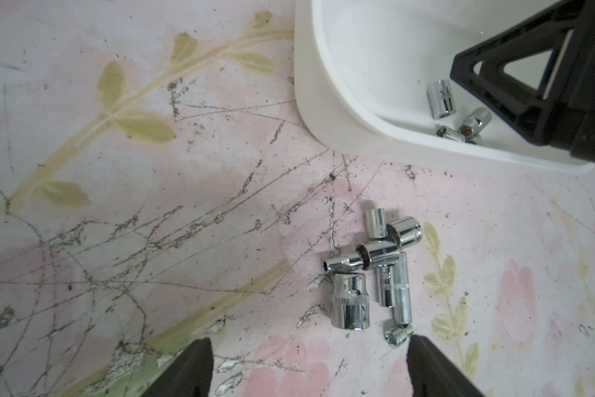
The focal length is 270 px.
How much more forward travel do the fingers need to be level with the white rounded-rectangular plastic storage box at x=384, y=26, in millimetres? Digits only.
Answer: 190
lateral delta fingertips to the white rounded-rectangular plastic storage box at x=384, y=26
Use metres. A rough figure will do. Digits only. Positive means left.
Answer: -0.06
